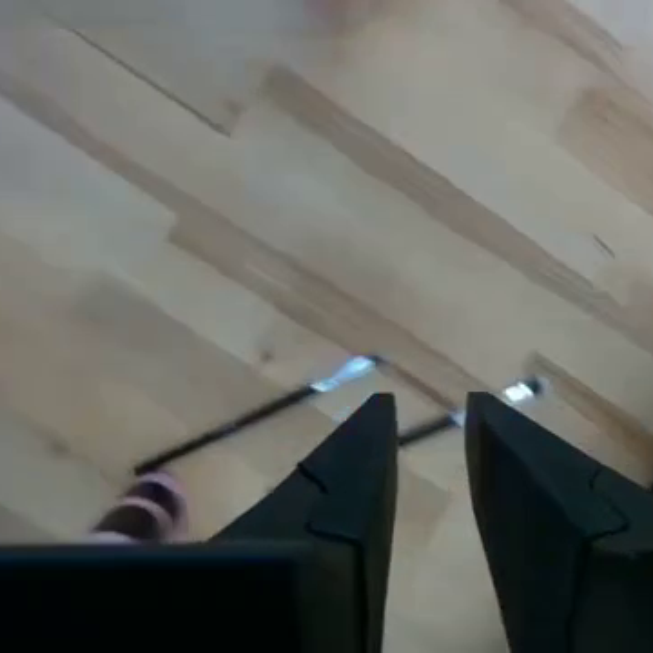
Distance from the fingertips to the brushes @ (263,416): 21 cm.
